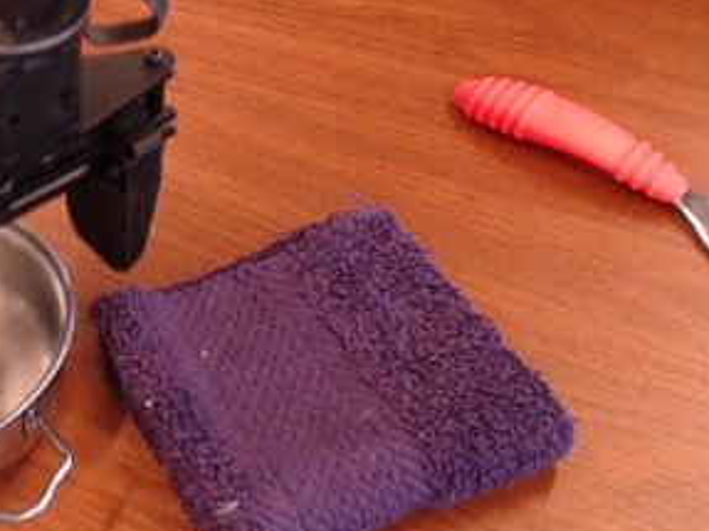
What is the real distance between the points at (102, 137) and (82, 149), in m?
0.007
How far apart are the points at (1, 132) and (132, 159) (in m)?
0.05
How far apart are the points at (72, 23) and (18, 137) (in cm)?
3.9
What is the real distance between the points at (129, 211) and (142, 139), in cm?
2.4
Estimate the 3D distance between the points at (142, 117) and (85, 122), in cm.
2.7
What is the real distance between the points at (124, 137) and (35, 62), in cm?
5.4
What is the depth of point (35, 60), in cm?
37.2
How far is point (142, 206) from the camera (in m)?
0.44
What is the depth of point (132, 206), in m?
0.43
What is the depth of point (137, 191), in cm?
43.1
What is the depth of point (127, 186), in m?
0.43
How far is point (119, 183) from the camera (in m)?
0.43
